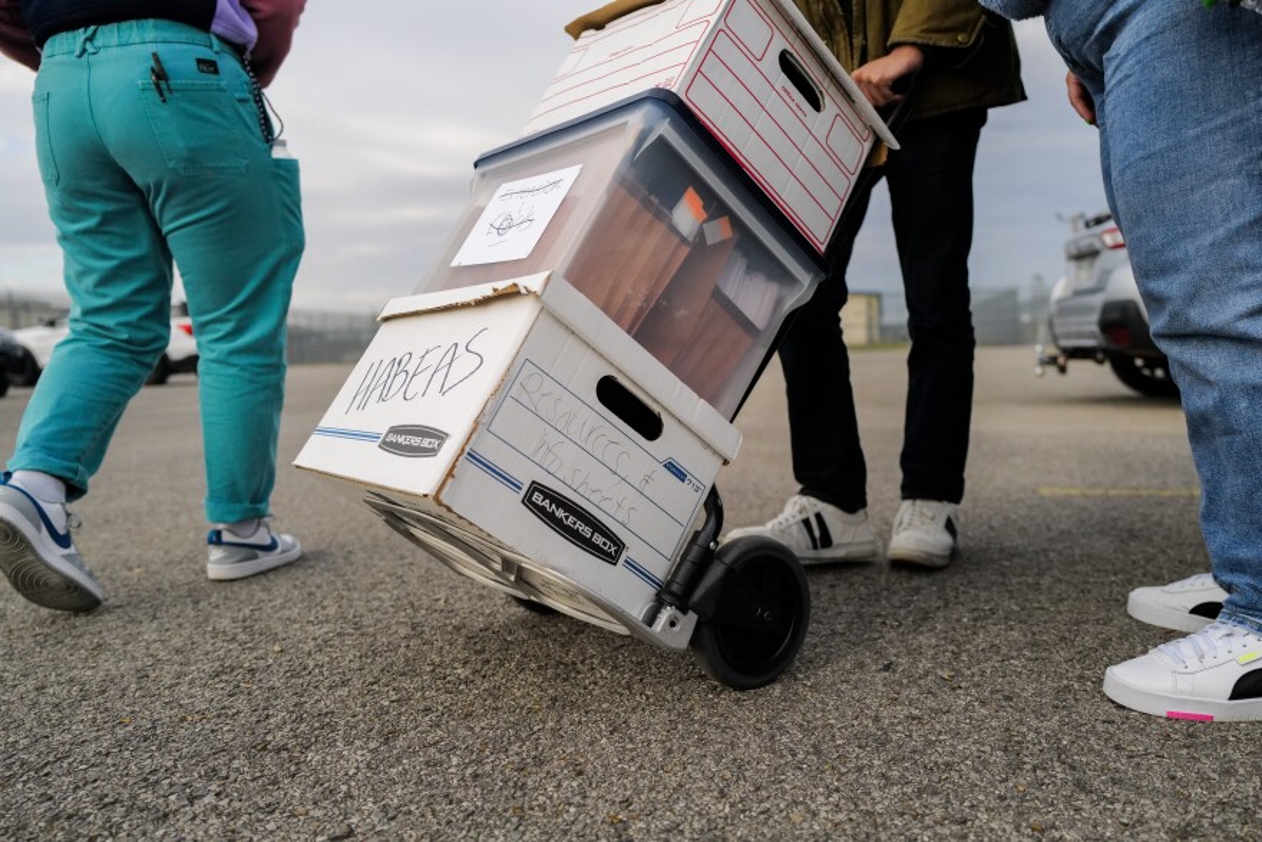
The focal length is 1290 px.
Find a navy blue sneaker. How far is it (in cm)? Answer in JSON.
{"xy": [248, 551], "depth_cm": 231.2}
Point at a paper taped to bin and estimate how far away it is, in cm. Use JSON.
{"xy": [516, 218], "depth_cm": 165.1}
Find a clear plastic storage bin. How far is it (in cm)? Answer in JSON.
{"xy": [640, 241], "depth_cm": 161.2}
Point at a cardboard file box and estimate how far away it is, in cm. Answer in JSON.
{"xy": [528, 446], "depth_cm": 149.8}
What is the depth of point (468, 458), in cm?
145.8
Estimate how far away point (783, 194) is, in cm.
170.2
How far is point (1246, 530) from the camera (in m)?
1.59
